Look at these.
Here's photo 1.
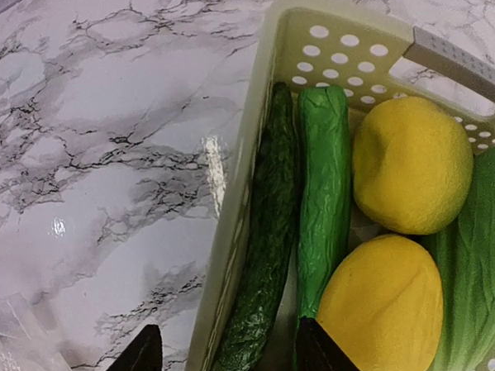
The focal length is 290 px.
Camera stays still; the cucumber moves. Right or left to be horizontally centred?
Left.
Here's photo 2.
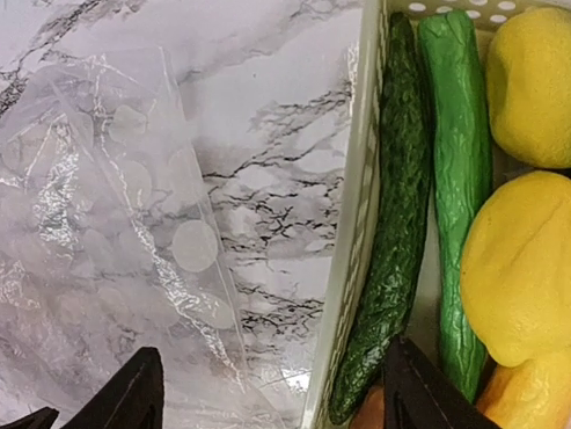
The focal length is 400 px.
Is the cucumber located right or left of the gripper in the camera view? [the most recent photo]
Right.
